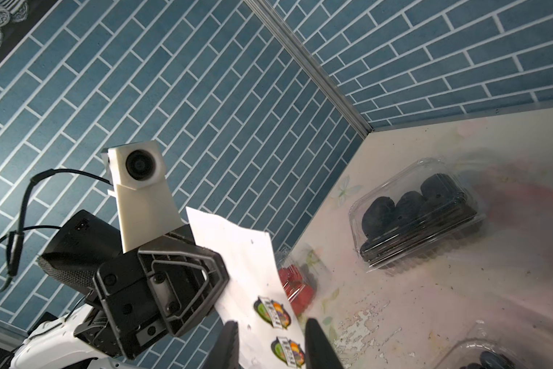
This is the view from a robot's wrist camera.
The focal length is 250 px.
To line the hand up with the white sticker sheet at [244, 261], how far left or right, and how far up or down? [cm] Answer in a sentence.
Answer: Jog 1.1 centimeters to the left and 0.1 centimeters up.
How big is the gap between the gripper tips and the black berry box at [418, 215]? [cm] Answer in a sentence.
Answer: It's 39.4 centimeters.
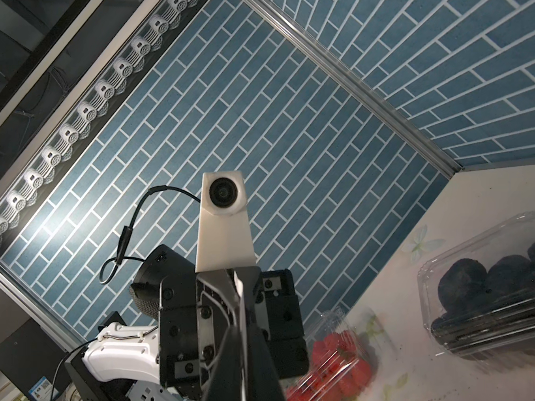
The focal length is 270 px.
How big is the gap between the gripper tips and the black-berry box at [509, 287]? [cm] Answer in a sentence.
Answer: It's 41.1 centimeters.
